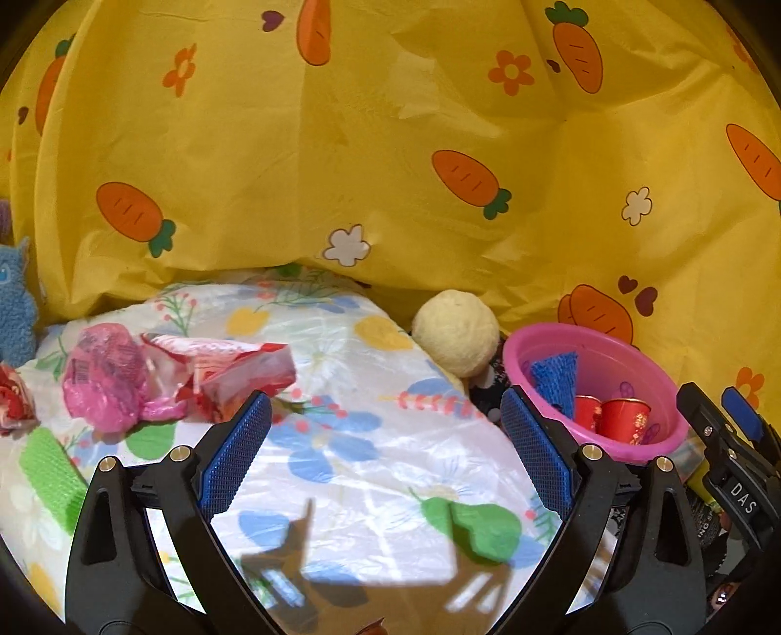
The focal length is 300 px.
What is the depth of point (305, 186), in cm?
31.8
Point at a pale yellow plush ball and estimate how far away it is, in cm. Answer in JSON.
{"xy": [454, 327], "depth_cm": 41.6}
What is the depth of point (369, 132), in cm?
35.8
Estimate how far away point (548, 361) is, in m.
0.342
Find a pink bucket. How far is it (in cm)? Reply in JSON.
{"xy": [611, 369], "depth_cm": 31.5}
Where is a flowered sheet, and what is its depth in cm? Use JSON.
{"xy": [337, 528], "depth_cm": 16.5}
